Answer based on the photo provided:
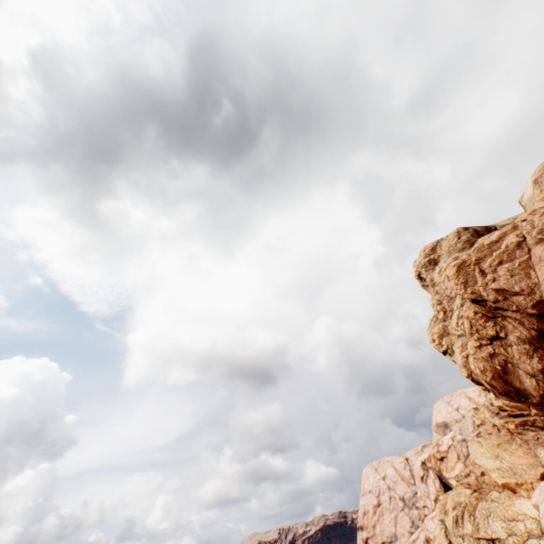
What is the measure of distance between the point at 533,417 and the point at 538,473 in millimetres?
11548

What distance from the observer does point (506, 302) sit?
18719 mm

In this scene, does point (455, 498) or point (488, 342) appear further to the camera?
point (455, 498)

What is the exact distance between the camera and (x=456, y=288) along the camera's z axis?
21.7 metres

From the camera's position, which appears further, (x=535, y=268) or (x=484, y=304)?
(x=484, y=304)

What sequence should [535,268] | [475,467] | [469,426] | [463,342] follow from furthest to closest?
[469,426], [475,467], [463,342], [535,268]

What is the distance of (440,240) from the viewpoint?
114 feet

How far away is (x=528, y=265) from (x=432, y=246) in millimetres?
17768

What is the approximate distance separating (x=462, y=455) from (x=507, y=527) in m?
24.5

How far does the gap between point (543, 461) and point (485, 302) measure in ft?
178

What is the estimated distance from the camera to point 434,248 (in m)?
34.8

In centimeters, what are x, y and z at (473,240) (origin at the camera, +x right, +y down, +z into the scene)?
(2301, -354, 3100)

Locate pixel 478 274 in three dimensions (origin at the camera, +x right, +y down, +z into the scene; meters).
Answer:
(15.54, 0.16, 20.42)

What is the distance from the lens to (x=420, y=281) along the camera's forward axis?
3534cm

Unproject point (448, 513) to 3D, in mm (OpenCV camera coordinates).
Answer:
(39919, 54733, 61562)

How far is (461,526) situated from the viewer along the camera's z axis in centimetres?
5822

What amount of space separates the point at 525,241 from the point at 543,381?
30.3 feet

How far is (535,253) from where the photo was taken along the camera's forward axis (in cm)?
1795

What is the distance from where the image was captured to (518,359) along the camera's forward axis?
1852 centimetres

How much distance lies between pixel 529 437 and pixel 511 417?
3646mm

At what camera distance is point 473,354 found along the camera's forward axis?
69.3 feet

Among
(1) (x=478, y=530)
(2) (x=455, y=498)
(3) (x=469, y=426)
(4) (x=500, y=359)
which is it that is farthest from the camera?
(3) (x=469, y=426)
